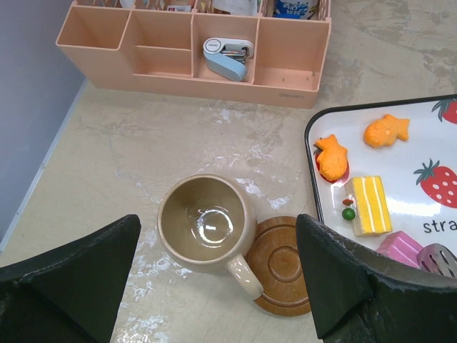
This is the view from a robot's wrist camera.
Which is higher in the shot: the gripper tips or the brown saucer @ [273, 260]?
the gripper tips
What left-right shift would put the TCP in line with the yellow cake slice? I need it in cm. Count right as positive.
16.1
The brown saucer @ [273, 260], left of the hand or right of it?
right
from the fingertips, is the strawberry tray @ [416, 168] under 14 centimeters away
no
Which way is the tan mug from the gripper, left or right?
left
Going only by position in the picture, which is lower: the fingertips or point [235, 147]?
the fingertips
